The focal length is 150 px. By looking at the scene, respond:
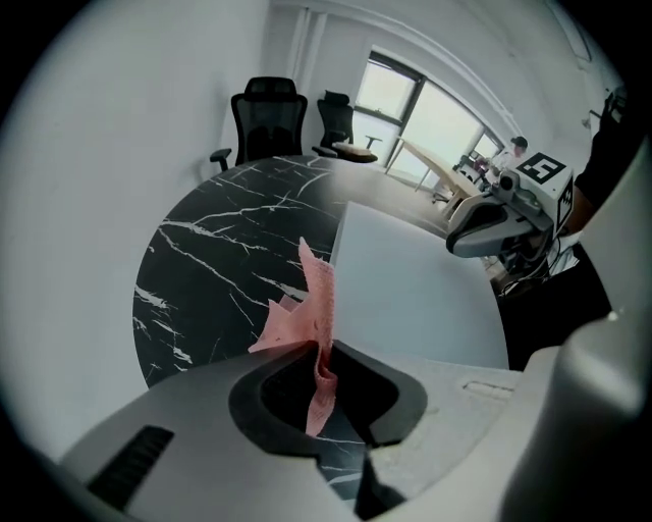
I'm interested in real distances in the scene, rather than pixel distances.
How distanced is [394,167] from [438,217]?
295.6 cm

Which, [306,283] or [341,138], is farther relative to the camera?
[341,138]

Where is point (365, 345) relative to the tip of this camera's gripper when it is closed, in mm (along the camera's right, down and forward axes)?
(28, 20, 16)

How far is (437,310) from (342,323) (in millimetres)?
128

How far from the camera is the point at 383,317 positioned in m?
0.144

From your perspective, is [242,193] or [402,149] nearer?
[242,193]

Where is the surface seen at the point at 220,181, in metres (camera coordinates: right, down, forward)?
(-0.254, -0.200, 0.308)

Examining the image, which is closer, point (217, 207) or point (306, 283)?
point (306, 283)

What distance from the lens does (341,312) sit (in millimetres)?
138

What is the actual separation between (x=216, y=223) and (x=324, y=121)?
6.399 ft

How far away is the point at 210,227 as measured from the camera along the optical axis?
9.01 inches

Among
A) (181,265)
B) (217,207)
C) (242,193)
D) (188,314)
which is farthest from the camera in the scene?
(242,193)

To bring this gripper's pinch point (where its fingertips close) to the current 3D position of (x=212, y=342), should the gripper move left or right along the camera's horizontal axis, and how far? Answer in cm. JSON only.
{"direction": "left", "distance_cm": 13.8}

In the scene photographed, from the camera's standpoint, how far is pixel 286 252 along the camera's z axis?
23.5 cm

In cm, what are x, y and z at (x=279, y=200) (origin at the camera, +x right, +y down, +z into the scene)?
(-9.4, -13.3, 30.3)

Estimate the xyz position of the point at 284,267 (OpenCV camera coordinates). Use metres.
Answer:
(-0.058, 0.006, 0.219)

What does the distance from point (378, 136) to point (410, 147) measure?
0.926 meters

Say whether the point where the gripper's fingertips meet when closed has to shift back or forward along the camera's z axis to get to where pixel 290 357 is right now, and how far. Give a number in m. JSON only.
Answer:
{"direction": "back", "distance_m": 0.033}

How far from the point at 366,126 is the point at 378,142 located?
0.360 meters

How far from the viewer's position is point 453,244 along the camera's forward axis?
138 mm

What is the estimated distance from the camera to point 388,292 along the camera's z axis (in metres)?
0.161

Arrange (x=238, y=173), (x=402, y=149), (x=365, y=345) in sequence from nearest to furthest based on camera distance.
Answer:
(x=365, y=345) → (x=238, y=173) → (x=402, y=149)

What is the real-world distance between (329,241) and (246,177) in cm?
27.8

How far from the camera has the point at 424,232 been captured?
0.246 metres

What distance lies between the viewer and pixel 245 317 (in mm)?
169

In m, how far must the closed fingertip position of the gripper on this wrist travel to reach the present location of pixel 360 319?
0.038

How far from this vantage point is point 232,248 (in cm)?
21.7
